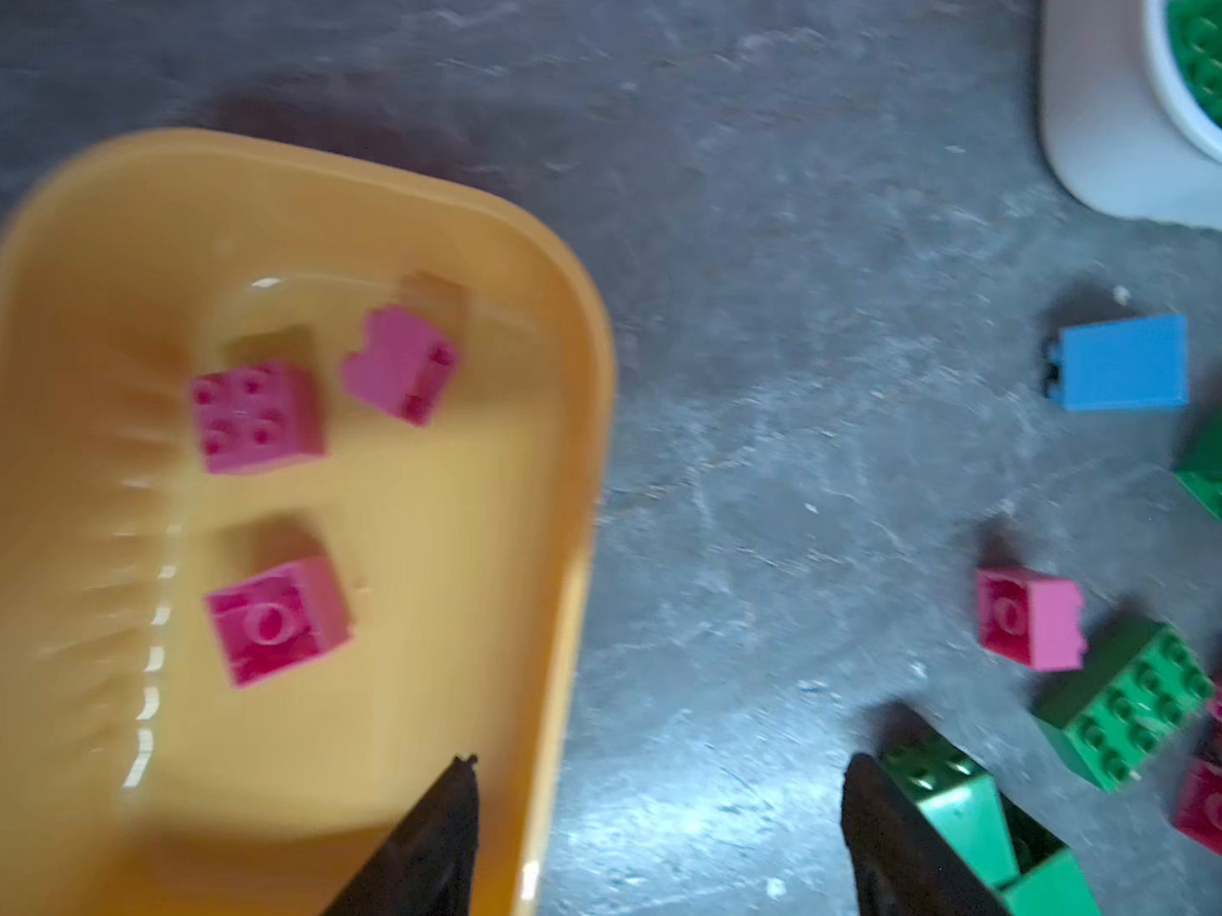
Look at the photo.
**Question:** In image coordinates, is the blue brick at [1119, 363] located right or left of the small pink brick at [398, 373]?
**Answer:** right

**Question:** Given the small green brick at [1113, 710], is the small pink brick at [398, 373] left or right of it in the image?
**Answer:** left

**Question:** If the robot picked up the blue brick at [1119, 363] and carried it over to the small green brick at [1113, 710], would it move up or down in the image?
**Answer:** down

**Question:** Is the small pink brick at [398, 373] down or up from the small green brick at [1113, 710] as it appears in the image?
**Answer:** up

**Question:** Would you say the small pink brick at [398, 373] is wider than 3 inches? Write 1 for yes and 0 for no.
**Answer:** 0

